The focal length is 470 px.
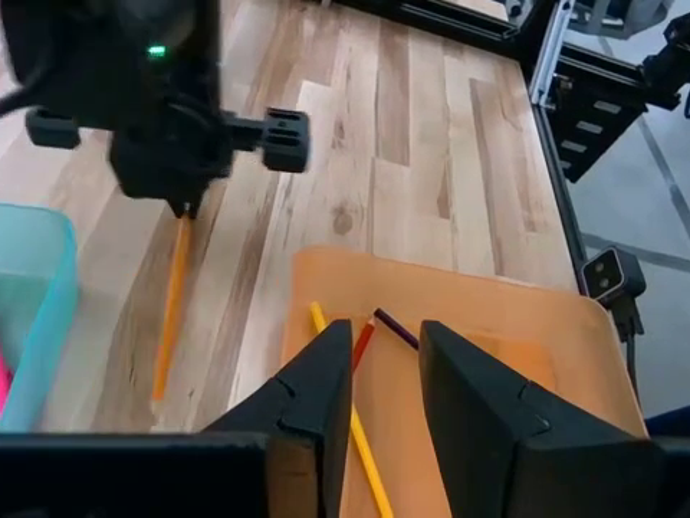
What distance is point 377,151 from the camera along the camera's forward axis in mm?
508

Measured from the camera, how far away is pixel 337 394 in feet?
0.231

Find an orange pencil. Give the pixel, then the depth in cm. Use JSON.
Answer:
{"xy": [170, 301], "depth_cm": 34.5}

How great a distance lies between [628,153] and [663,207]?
14.65 inches

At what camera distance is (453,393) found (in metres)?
0.078

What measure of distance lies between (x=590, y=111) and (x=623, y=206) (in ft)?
5.208

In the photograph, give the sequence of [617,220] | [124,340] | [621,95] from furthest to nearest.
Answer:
[617,220], [621,95], [124,340]

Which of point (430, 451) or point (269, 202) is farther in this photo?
point (269, 202)

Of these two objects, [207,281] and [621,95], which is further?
[621,95]

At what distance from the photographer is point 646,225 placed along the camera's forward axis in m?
2.057

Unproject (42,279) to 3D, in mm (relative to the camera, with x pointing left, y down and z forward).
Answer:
(215, 15, 330)

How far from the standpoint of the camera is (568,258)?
0.489 meters

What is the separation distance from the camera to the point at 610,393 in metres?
0.347

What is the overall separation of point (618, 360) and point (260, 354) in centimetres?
26.4

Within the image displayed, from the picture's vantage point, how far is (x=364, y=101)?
0.556 metres

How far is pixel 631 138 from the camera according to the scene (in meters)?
2.473

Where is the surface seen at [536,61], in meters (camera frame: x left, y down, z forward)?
(-0.278, -0.286, 0.669)

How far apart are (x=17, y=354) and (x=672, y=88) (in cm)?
92.5
